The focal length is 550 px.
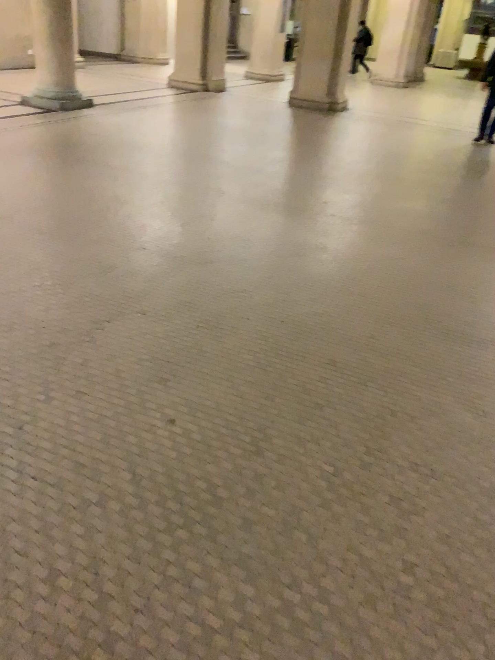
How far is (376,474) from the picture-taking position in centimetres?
189

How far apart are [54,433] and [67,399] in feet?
0.62

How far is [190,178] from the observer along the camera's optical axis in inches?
197

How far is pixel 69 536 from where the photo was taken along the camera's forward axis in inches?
61.2

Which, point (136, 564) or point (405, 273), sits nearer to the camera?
point (136, 564)

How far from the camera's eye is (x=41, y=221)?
3.73m

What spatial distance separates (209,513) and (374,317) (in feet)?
5.24

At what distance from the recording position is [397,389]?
235 centimetres

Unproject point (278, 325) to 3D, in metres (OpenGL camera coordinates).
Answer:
(0.16, -0.01, -2.75)

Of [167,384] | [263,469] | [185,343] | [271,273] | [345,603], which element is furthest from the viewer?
[271,273]

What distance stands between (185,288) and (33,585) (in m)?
1.83

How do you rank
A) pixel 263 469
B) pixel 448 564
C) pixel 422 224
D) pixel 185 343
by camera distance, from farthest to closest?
pixel 422 224
pixel 185 343
pixel 263 469
pixel 448 564

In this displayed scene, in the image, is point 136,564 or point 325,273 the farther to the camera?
point 325,273

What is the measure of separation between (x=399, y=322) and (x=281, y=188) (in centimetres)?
248

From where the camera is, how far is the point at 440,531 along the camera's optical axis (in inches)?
67.1

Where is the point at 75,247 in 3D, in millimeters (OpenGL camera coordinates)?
(-1061, 465, -3381)

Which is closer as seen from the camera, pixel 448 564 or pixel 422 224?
pixel 448 564

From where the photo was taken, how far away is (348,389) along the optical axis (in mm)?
2316

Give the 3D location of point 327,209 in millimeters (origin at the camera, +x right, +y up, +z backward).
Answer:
(678, 955, -4586)

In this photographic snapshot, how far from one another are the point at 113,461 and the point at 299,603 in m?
0.75

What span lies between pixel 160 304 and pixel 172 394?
767 millimetres

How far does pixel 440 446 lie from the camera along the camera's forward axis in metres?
2.06

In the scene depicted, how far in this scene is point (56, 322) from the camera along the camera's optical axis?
8.49 ft
